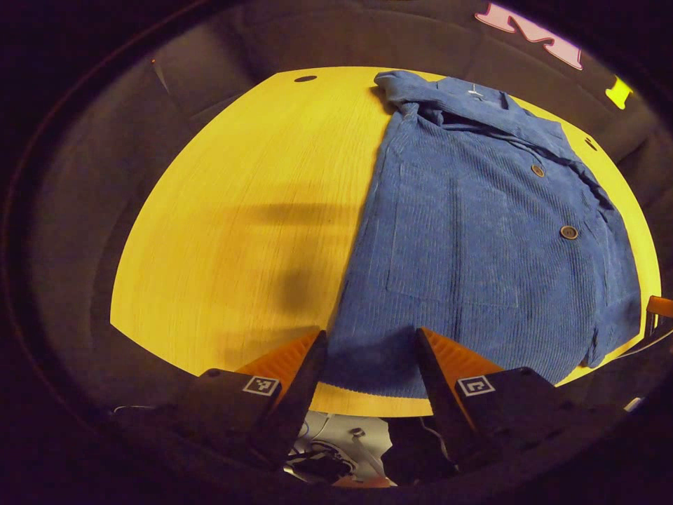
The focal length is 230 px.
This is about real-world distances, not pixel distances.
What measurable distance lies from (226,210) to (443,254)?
8.30 inches

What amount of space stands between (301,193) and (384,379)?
0.19m

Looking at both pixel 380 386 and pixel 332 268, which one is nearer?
pixel 380 386

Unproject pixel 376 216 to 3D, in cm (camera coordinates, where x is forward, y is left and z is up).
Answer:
(18.0, -3.3, 3.4)

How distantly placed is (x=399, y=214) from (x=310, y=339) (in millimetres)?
129

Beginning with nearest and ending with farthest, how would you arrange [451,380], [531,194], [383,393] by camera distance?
1. [451,380]
2. [383,393]
3. [531,194]

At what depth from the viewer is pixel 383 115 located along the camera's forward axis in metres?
0.26

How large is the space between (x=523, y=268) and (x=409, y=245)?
0.11 meters

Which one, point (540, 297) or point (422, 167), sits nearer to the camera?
point (540, 297)

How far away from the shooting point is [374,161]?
212 mm

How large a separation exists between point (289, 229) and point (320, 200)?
4.1cm

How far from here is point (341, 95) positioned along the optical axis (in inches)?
12.18

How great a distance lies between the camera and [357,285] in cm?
16.0

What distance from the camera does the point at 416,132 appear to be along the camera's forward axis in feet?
0.74

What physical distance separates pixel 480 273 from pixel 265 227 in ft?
0.62

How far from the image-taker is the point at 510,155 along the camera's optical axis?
19.6 centimetres

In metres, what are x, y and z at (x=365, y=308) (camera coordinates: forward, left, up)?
(0.153, -0.020, -0.045)

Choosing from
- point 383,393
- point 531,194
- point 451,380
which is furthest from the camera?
point 531,194

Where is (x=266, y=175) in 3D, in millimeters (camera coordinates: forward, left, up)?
(223, 78, 94)

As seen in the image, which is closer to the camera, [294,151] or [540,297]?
[540,297]

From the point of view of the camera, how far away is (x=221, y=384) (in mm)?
74

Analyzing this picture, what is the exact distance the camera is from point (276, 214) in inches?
7.81

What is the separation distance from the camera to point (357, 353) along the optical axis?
14.1 centimetres
